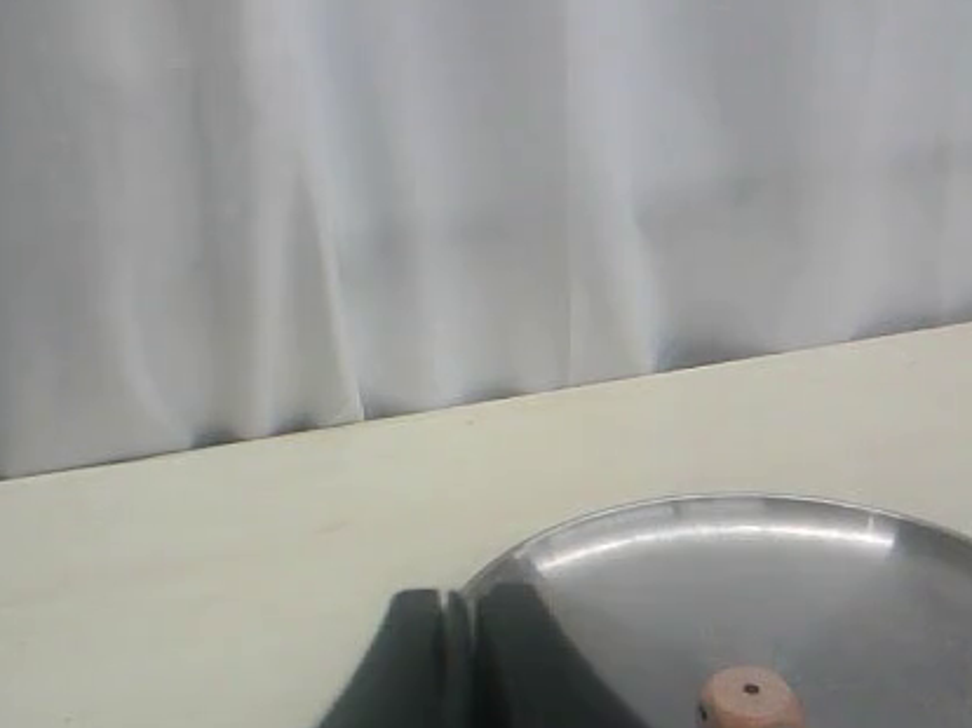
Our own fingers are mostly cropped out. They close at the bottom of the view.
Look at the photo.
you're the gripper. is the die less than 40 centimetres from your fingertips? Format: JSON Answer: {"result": true}
